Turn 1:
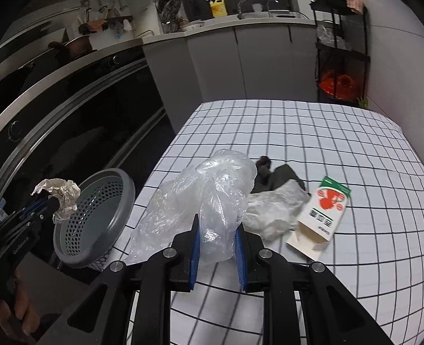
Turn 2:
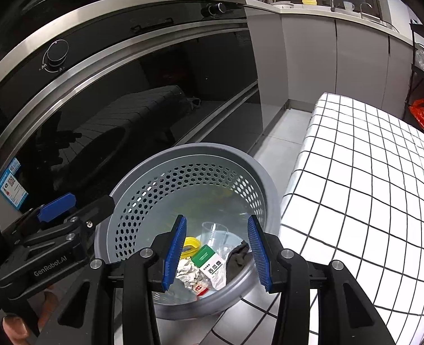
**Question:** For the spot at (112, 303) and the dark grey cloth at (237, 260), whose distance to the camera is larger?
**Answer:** the dark grey cloth at (237, 260)

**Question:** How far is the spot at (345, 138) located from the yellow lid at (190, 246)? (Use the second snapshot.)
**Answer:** approx. 40.1 centimeters

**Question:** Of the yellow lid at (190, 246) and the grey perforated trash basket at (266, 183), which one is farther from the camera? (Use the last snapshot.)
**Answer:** the yellow lid

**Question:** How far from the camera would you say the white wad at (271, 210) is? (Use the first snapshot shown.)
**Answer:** approx. 20.3 centimeters

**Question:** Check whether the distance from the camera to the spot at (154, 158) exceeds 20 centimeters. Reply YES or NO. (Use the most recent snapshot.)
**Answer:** YES

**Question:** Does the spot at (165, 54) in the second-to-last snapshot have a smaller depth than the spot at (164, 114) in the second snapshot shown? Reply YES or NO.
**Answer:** NO

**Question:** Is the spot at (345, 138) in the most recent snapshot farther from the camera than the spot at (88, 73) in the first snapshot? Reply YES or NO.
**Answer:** NO

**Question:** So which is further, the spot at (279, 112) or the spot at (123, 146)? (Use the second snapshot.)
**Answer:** the spot at (279, 112)

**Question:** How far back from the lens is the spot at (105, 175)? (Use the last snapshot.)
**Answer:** approx. 32.0 centimeters

